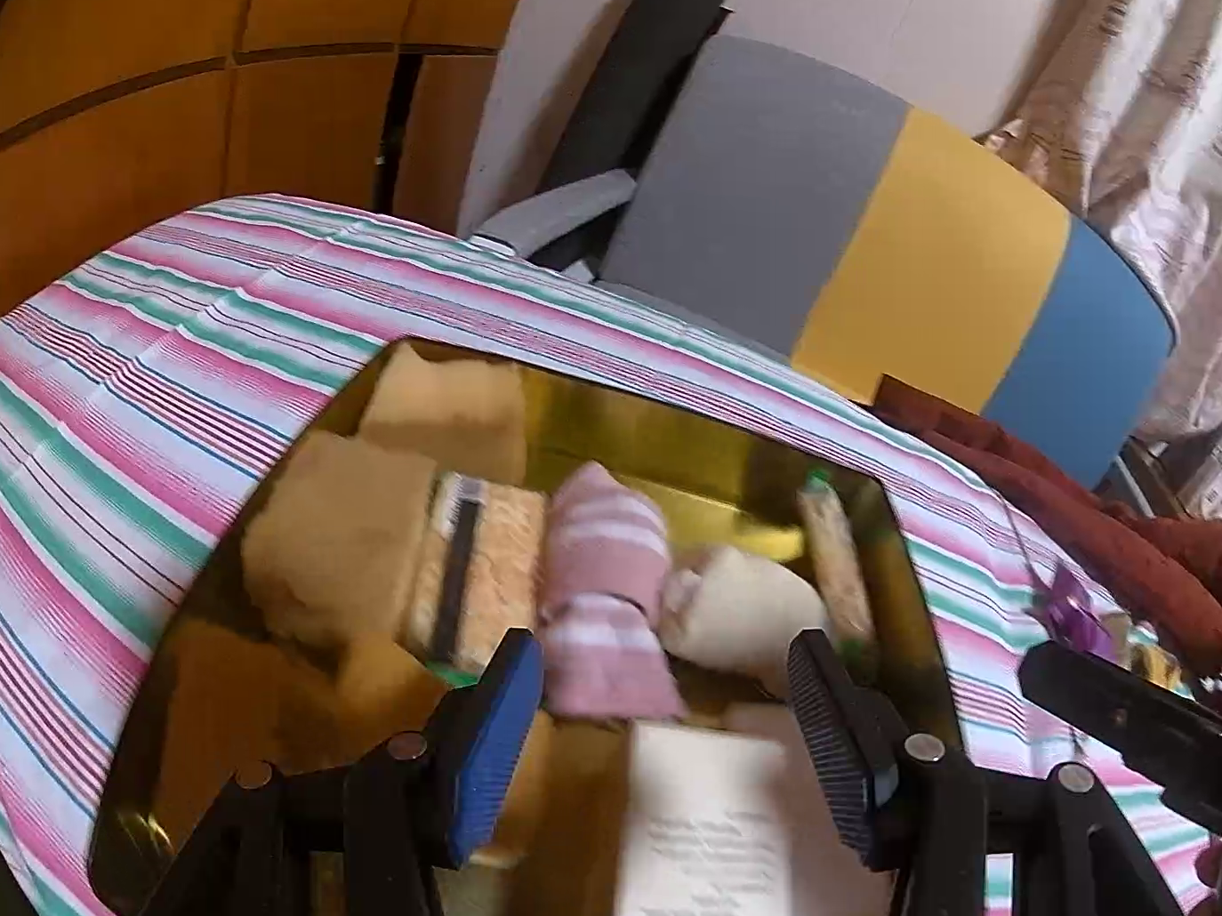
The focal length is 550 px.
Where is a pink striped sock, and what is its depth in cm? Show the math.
Location: (601, 585)
Edge pixels: (536, 598), (663, 588)
Size in pixels = √((663 - 536)² + (598 - 588)²) = 127 px
Actual size ≈ 4.8 cm
Depth = focal length · actual size / size in pixels = 550 · 4.8 / 127 = 20.8 cm
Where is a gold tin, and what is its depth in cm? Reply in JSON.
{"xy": [910, 576], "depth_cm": 23.8}
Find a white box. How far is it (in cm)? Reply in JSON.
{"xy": [708, 861], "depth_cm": 12.2}
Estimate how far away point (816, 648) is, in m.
0.10
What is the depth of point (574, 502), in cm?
22.5
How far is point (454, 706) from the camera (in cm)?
8.6
